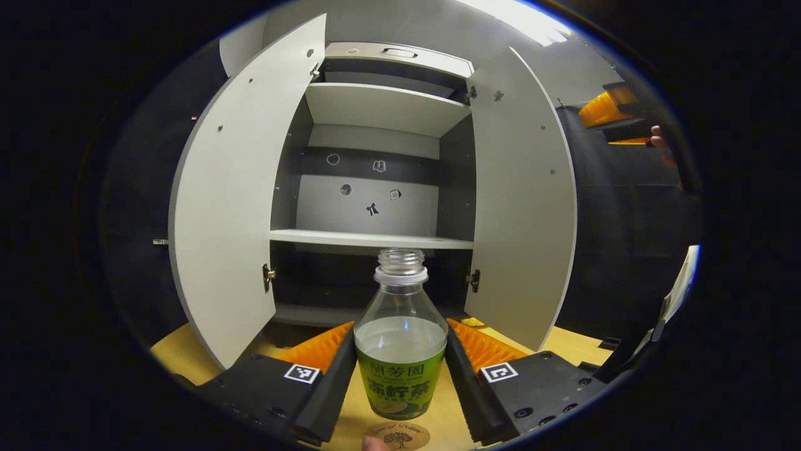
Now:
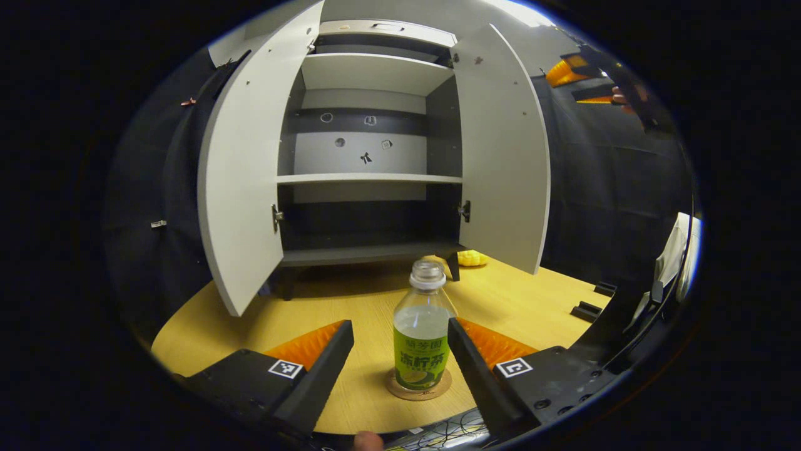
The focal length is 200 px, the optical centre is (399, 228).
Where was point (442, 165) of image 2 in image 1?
[453, 221]
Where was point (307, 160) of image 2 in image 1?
[310, 207]
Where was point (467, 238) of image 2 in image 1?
[473, 307]
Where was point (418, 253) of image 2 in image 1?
hidden
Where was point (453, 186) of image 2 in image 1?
[462, 252]
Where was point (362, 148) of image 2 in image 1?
[369, 197]
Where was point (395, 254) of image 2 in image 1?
hidden
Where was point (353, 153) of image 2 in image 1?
[359, 202]
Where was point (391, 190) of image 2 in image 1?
hidden
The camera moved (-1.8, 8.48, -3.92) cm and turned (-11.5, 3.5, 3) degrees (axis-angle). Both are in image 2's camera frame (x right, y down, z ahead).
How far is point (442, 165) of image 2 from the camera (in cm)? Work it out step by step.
Match in image 1: (453, 221)
Lens distortion: too large to triangulate
Depth by eye ~ 63.0 cm
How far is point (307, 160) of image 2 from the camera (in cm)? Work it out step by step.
Match in image 1: (310, 207)
Lens distortion: too large to triangulate
Depth by eye ~ 61.4 cm
